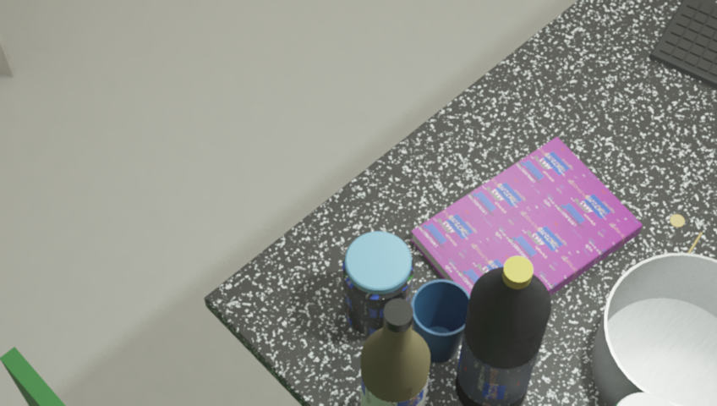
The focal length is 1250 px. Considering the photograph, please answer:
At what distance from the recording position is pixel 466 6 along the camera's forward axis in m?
2.89

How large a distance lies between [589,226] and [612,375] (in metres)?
0.24

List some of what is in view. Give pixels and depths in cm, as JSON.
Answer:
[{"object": "bottle", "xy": [502, 335], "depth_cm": 131.9}, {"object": "book", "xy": [529, 222], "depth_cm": 163.1}]

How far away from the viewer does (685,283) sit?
1.56 meters

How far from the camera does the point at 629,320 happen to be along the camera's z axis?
5.196 ft

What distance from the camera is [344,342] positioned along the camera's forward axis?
1.57 meters

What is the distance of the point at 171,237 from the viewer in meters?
2.58

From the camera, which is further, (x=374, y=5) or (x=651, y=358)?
(x=374, y=5)

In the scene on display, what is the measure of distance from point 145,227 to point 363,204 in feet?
3.35

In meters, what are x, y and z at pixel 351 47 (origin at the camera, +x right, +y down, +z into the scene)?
(-0.016, -0.350, 2.826)

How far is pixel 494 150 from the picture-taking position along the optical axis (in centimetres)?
171.8

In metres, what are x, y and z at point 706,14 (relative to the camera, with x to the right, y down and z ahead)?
(0.505, -0.273, 1.819)

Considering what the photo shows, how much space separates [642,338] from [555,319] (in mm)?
109

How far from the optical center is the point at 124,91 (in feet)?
9.07

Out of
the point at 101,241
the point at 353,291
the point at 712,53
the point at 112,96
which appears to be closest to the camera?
the point at 353,291

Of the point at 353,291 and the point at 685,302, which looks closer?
the point at 353,291

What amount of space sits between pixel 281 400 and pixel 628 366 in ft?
3.25

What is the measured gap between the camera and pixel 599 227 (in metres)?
1.63
